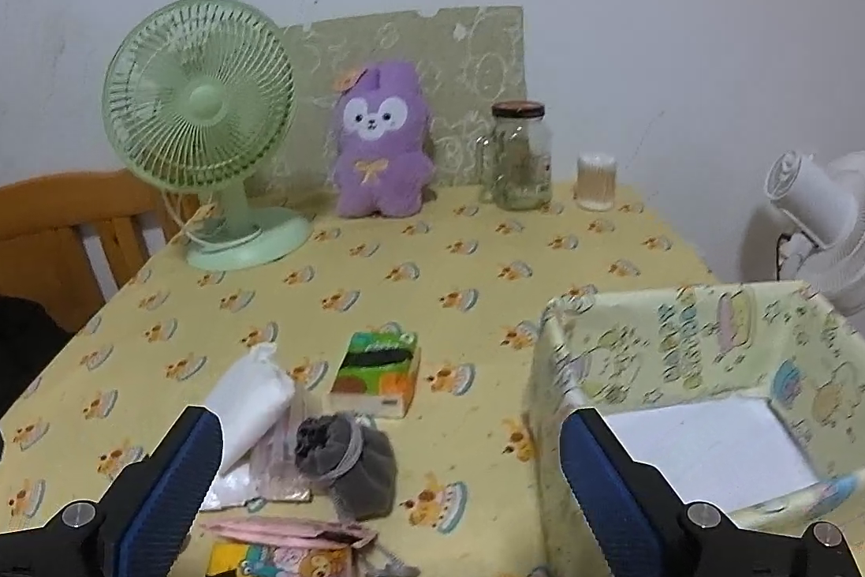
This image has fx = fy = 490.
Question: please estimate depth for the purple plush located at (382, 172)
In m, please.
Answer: 0.633 meters

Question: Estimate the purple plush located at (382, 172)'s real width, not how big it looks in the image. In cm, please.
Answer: 11.8 centimeters

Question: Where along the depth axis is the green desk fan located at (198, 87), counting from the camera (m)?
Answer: 0.431 meters

